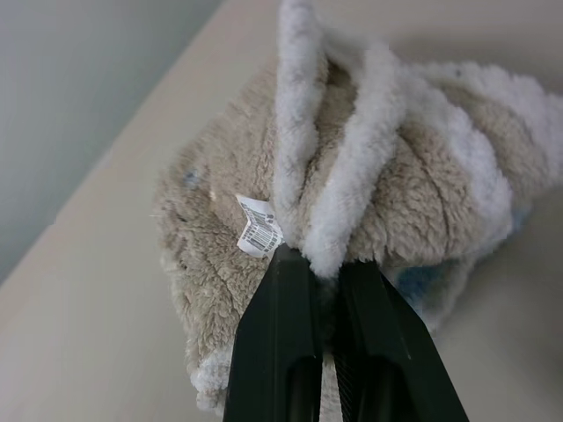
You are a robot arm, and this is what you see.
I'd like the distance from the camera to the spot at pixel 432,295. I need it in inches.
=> 4.2in.
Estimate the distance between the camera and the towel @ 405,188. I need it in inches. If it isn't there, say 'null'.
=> 3.0in.
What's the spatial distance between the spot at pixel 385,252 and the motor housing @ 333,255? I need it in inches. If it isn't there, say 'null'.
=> null
